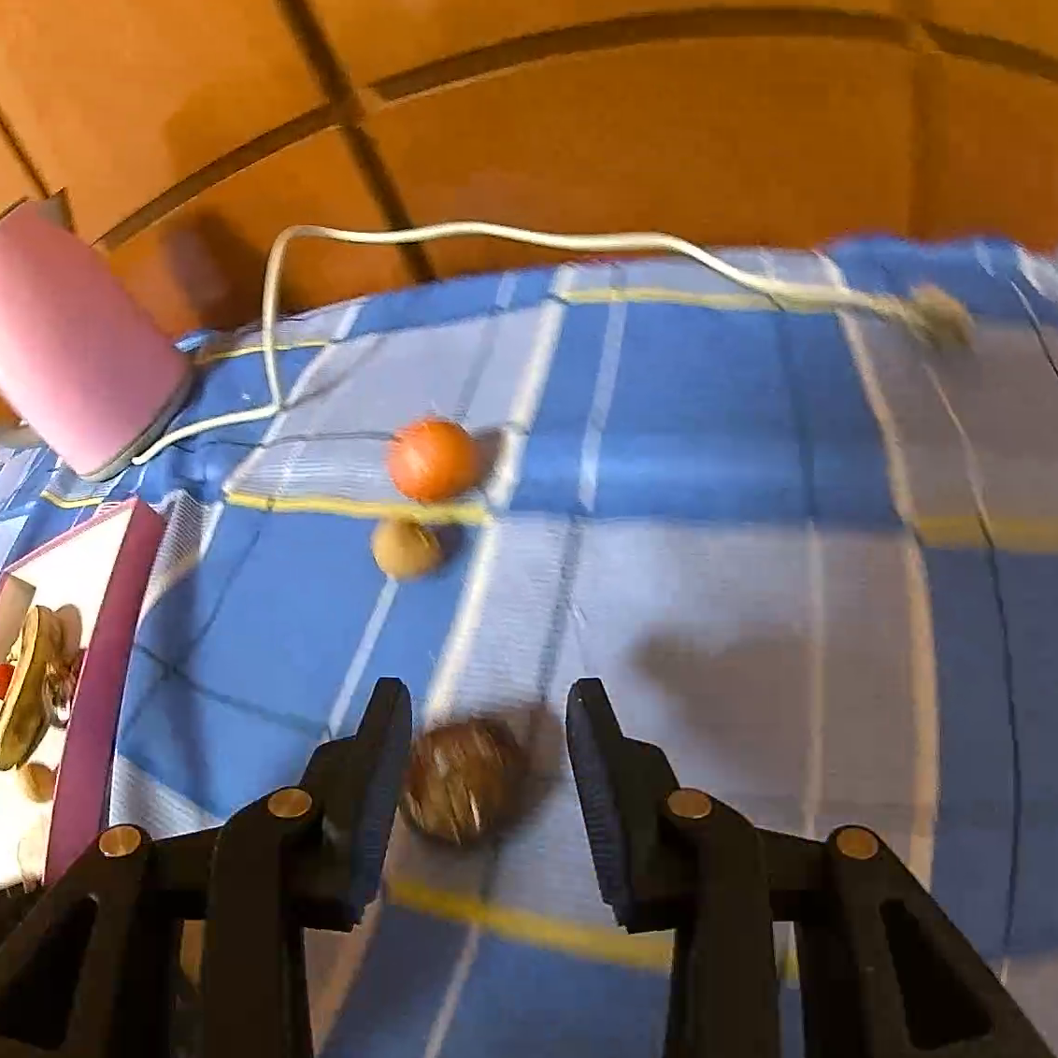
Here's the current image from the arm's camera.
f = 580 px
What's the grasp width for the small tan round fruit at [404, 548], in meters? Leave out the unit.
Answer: 0.027
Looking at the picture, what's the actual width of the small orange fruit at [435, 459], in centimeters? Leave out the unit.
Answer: 4.0
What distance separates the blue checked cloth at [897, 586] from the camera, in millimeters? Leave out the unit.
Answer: 166
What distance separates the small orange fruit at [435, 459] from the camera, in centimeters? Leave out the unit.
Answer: 24.1
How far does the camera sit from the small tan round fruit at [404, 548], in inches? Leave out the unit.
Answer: 9.0
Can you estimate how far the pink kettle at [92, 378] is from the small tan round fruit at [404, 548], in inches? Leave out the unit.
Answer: 12.7
